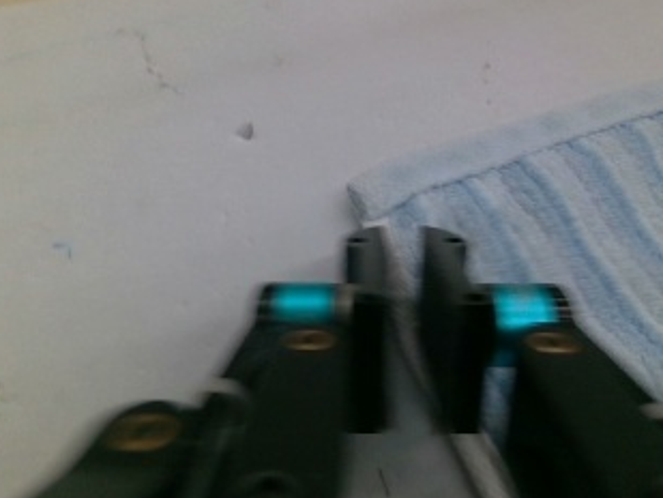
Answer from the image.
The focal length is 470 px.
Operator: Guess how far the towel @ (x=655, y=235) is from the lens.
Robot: Approx. 12.4 cm
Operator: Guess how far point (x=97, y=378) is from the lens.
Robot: Approx. 10.8 cm
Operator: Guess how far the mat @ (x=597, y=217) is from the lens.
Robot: Approx. 12.7 cm
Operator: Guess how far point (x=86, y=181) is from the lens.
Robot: Approx. 13.6 cm
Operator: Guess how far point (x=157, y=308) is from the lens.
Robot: Approx. 11.6 cm
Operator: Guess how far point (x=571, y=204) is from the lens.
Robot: Approx. 12.9 cm
